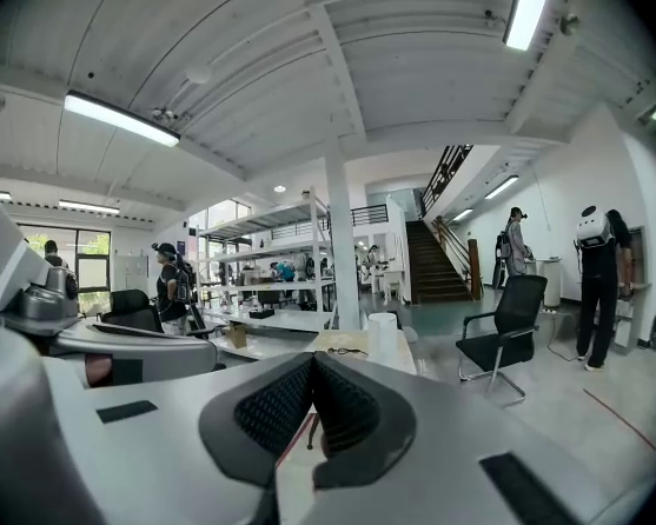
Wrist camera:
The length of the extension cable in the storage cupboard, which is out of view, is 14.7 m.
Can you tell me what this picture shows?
A wide-angle view from a robot's gripper shows a bright workshop-like room with several people, some wearing backpacks, along with shelves, chairs and a staircase.

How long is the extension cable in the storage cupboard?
14.7 m

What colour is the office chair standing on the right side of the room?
Black

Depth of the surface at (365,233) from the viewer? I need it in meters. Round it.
about 7.1 m

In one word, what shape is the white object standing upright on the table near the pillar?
Cylinder

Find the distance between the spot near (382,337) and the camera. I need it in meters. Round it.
about 0.7 m

